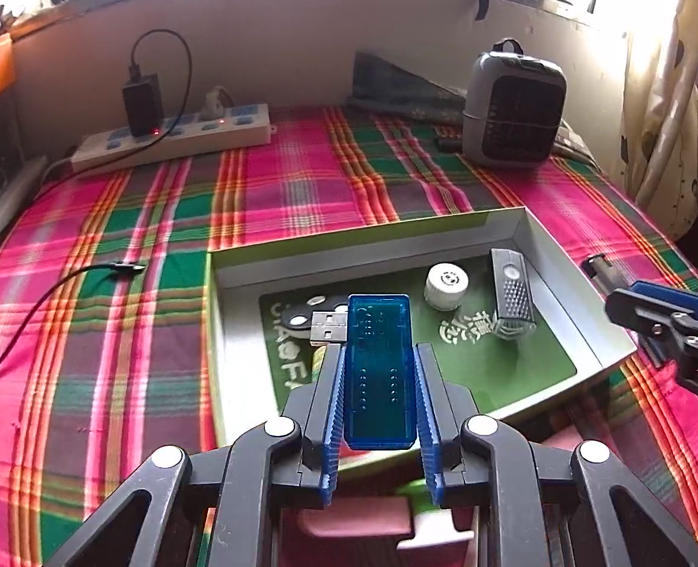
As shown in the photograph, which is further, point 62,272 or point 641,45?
point 641,45

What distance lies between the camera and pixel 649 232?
1.063ft

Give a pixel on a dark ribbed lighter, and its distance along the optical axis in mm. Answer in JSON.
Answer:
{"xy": [511, 294], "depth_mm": 222}

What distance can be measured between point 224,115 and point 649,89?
634 mm

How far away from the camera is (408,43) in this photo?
0.431 metres

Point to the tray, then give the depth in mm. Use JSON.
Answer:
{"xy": [558, 292], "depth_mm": 245}

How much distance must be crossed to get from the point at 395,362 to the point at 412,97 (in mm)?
442

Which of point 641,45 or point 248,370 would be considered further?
point 641,45

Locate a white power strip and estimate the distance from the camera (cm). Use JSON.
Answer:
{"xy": [175, 137], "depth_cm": 36.3}

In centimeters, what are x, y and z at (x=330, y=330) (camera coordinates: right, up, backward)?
(-0.7, -1.6, -12.6)

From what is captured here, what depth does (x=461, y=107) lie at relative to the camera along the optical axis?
44.6 cm

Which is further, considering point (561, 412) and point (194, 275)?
point (194, 275)

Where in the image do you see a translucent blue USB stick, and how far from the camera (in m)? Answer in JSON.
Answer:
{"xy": [378, 372], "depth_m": 0.114}

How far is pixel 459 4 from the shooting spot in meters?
0.395

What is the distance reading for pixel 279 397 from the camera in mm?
193

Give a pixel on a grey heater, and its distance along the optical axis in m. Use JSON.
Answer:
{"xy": [513, 110], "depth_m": 0.328}

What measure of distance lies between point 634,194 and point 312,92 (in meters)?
0.532

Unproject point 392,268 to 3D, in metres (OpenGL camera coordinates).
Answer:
(0.031, 0.011, -0.262)

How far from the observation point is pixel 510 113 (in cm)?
33.1

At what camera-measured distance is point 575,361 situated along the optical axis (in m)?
0.212

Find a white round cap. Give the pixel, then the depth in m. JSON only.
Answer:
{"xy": [446, 285], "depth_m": 0.230}

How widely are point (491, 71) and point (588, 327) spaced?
0.261 m

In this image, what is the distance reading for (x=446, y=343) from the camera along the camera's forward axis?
22.2cm
